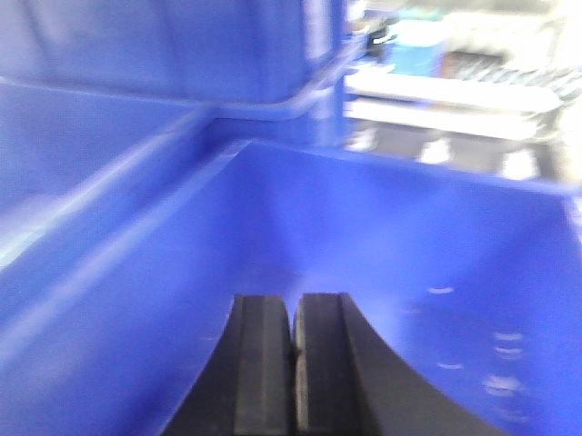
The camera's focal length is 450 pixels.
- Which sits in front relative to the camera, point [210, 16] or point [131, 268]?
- point [131, 268]
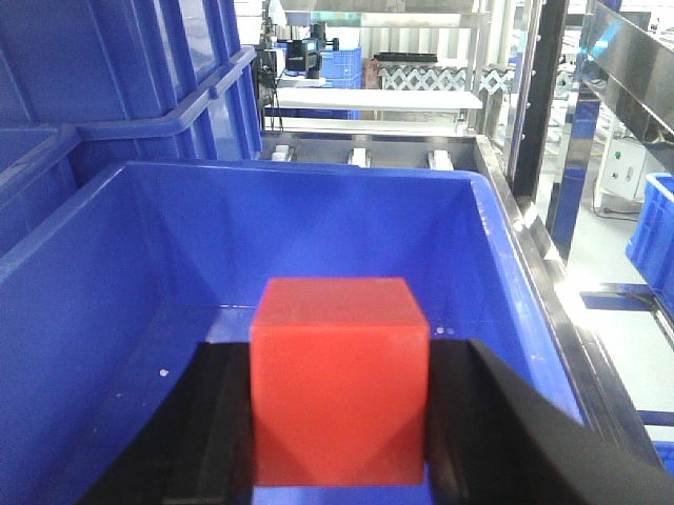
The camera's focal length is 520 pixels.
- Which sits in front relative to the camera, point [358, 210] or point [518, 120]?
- point [358, 210]
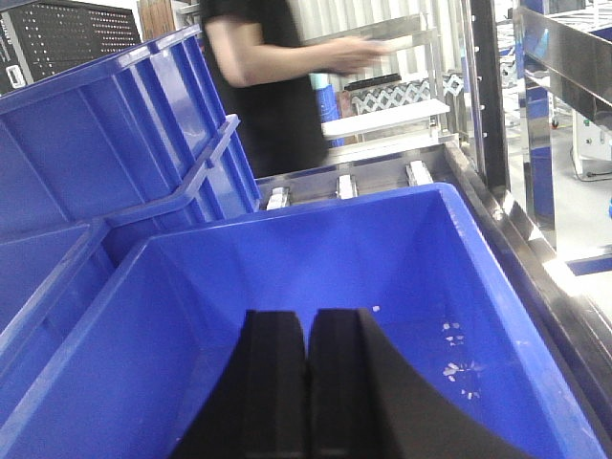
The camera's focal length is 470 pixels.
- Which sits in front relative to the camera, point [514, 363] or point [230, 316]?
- point [514, 363]
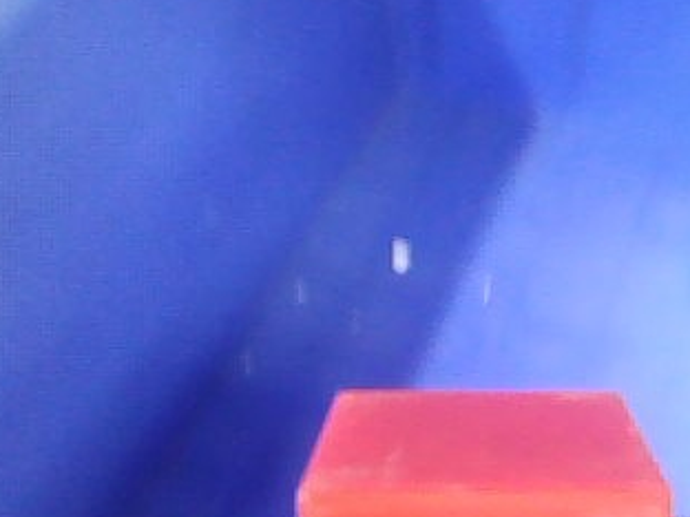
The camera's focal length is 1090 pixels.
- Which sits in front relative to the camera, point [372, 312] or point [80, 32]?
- point [80, 32]
